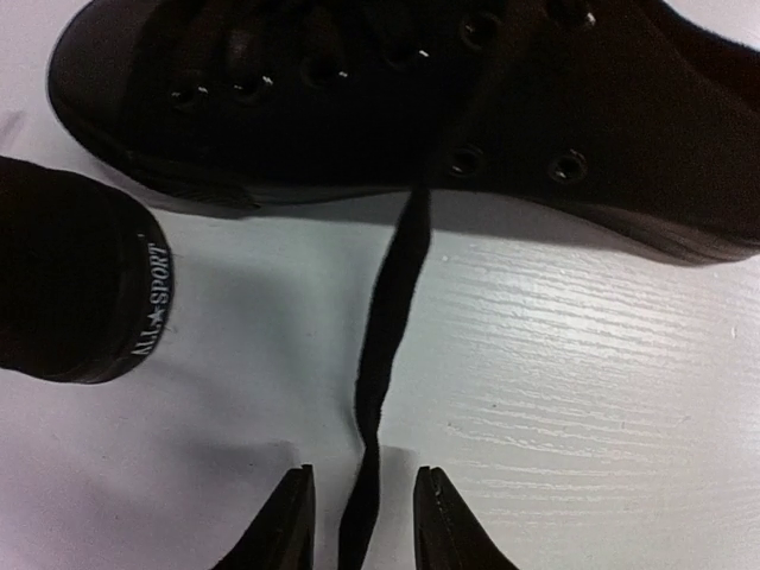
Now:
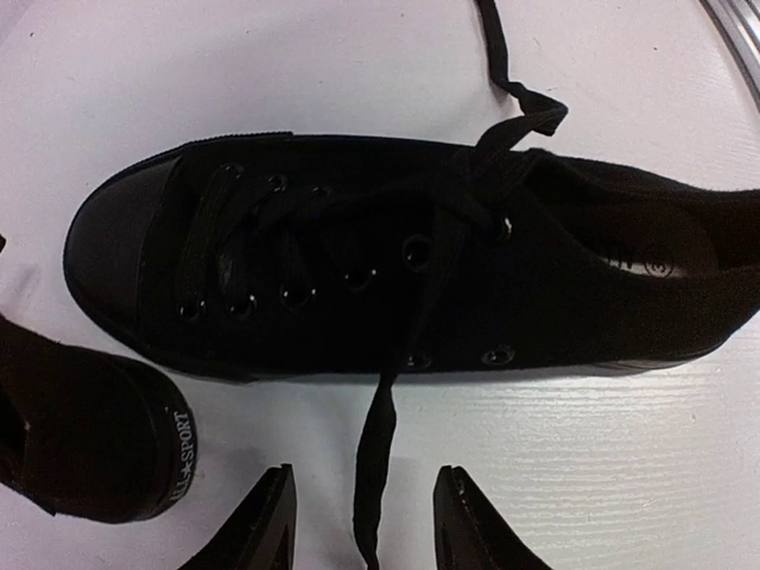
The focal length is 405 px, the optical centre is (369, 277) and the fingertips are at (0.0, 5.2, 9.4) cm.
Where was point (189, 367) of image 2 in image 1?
[176, 186]
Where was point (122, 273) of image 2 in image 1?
[113, 66]
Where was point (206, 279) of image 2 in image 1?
[210, 57]
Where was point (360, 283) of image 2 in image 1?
[405, 60]
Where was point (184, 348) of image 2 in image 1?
[174, 151]
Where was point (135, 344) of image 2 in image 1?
[116, 156]
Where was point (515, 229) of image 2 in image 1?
[602, 21]
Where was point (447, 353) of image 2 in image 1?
[505, 153]
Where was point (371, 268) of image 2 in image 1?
[420, 48]
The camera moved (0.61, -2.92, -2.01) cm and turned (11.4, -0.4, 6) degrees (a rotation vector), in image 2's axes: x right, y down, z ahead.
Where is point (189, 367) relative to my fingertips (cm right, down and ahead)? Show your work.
Same point in image 1: (176, 186)
Lens distortion: too large to triangulate
Depth ≈ 12.0 cm
Right of the camera ≈ -5.8 cm
Down from the camera ≈ 2.9 cm
Offset = (right, down, depth) - fingertips = (-5.8, 2.9, 12.0) - (0.0, 5.2, 9.4) = (-5.8, -2.3, 2.6) cm
If I closed now, would that point be between the fingertips? no
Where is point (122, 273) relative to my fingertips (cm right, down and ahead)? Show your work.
Same point in image 1: (113, 66)
Lens distortion: too large to triangulate
Depth ≈ 11.0 cm
Right of the camera ≈ -7.7 cm
Down from the camera ≈ -0.1 cm
Offset = (right, down, depth) - fingertips = (-7.7, -0.1, 11.0) - (0.0, 5.2, 9.4) = (-7.7, -5.3, 1.6) cm
If I closed now, would that point be between the fingertips? no
